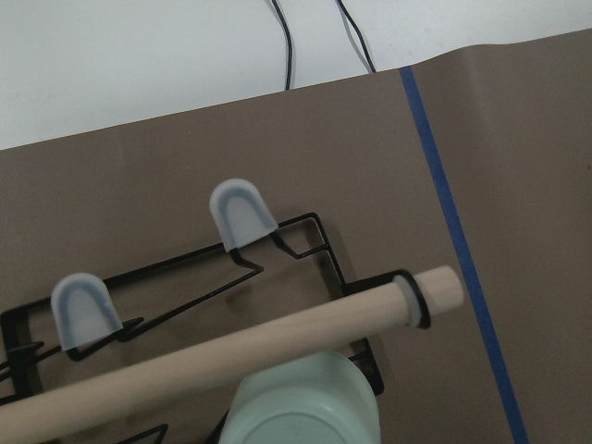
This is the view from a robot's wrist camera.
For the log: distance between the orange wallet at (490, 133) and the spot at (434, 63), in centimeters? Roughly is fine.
No orange wallet in view, so I can't say.
